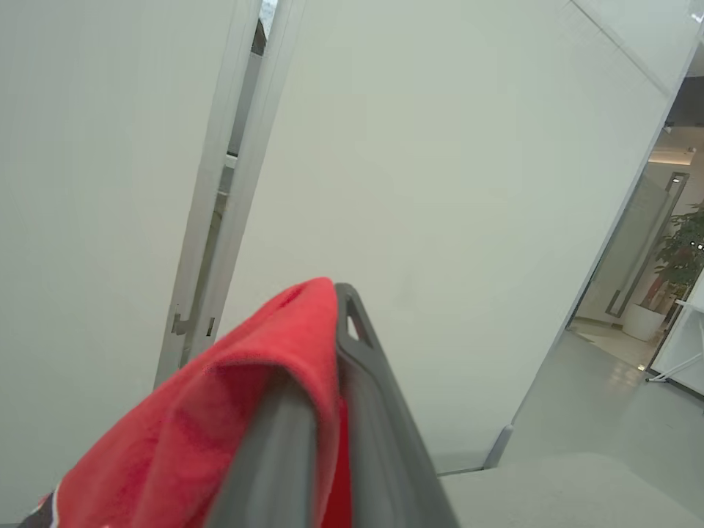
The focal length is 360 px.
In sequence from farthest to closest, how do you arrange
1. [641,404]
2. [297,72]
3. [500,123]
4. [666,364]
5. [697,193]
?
[697,193] > [666,364] > [641,404] > [500,123] > [297,72]

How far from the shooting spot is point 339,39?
0.530m

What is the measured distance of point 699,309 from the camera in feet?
8.639

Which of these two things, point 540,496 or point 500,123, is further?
point 500,123

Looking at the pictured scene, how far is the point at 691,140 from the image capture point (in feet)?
11.743

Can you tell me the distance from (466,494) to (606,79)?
2.785 feet

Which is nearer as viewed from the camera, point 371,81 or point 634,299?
point 371,81

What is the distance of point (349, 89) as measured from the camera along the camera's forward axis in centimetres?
55.9

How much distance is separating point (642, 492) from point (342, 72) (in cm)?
95.9

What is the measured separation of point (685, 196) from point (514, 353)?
3.909 meters

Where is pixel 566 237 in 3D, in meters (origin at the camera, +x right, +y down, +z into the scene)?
(0.509, -0.061, 0.888)

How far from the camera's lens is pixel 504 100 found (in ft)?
2.240

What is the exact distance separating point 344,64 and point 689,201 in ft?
14.440

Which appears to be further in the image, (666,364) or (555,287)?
(666,364)

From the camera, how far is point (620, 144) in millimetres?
864

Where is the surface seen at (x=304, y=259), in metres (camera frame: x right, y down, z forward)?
(-0.082, -0.008, 0.626)

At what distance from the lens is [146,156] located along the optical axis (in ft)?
1.576

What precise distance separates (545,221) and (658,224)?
386.8cm

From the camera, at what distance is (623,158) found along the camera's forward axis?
0.884 meters

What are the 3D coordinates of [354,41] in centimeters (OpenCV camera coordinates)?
(0.3, -32.4, 54.0)

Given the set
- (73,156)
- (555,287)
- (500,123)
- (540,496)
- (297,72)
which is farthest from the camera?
(555,287)

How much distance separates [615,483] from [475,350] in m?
0.369

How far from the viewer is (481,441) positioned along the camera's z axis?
1.015 metres
